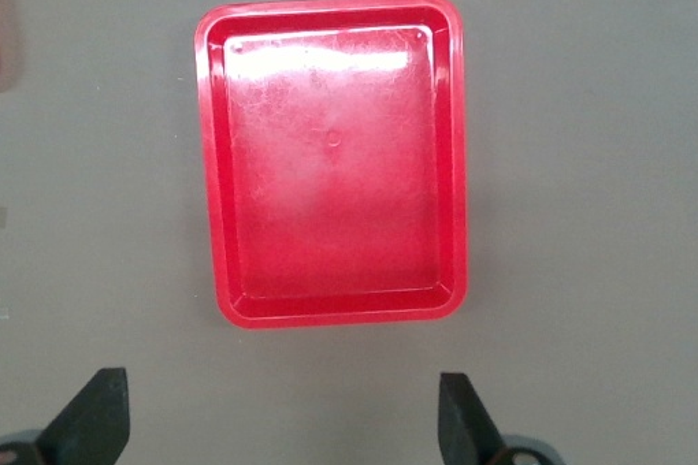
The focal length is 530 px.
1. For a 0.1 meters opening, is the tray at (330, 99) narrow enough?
No
